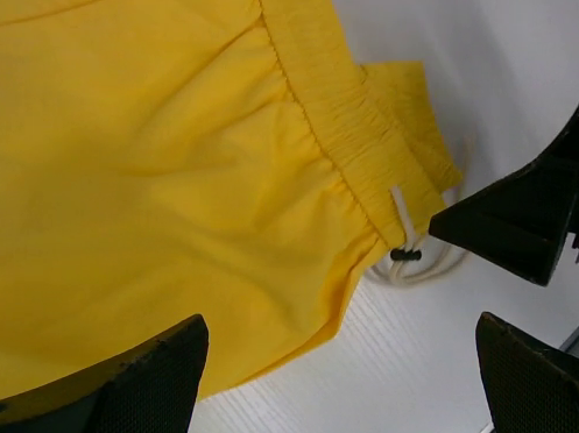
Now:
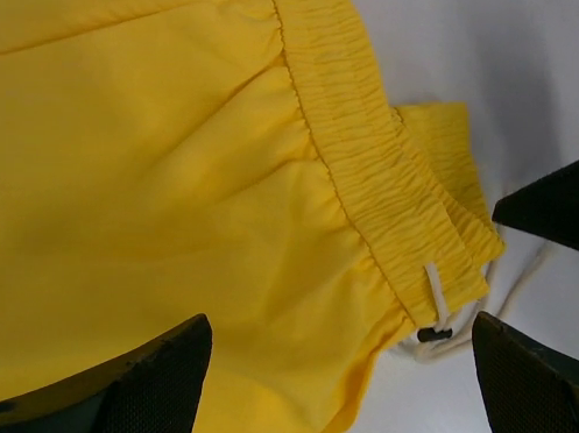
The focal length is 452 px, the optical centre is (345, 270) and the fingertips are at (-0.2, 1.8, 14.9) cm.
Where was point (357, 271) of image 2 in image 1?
[332, 193]
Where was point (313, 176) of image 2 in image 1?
[291, 114]
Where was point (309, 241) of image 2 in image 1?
[290, 166]
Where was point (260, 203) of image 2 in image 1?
[247, 134]
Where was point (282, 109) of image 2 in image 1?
[263, 62]
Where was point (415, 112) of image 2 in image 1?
[377, 65]
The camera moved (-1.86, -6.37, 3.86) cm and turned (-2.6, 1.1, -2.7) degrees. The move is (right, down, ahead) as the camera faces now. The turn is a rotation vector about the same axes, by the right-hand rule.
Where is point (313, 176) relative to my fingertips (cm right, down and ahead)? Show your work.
In image 1: (291, 114)
Lens distortion: small
Without the rotation = (291, 114) rotated by (2.6, -1.1, 2.7) degrees = (289, 88)
Shift in y = 88 - 176 = -88 px
Pixels from centre = 88 - 270 = -182 px
Depth = (focal length * move down - pixels from centre * move ahead) / shift = (452 * (-6.37) - (-182) * 3.86) / (-88) = (-2879.24 - (-702.52)) / (-88) = -2176.72 / (-88) = 24.7 cm
Right of the camera = (x - centre x) * depth / focal length = (313 - 345) * 24.7 / 452 = -1.7 cm
Down from the camera = (y - centre y) * depth / focal length = (176 - 270) * 24.7 / 452 = -5.1 cm
From the fingertips = (right, down, depth) - fingertips = (-1.7, -5.1, 24.7) - (-0.2, 1.8, 14.9) = (-1.5, -6.9, 9.8) cm
Is that point where the fingertips would close? no
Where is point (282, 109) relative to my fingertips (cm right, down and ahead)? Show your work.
In image 1: (263, 62)
Lens distortion: small
Without the rotation = (263, 62) rotated by (2.6, -1.1, 2.7) degrees = (263, 32)
Shift in y = 32 - 109 = -77 px
Pixels from centre = 32 - 270 = -238 px
Depth = (focal length * move down - pixels from centre * move ahead) / shift = (452 * (-6.37) - (-238) * 3.86) / (-77) = (-2879.24 - (-918.68)) / (-77) = -1960.56 / (-77) = 25.5 cm
Right of the camera = (x - centre x) * depth / focal length = (282 - 345) * 25.5 / 452 = -3.6 cm
Down from the camera = (y - centre y) * depth / focal length = (109 - 270) * 25.5 / 452 = -9.1 cm
From the fingertips = (right, down, depth) - fingertips = (-3.6, -9.1, 25.5) - (-0.2, 1.8, 14.9) = (-3.4, -10.9, 10.6) cm
Is that point where the fingertips would close? no
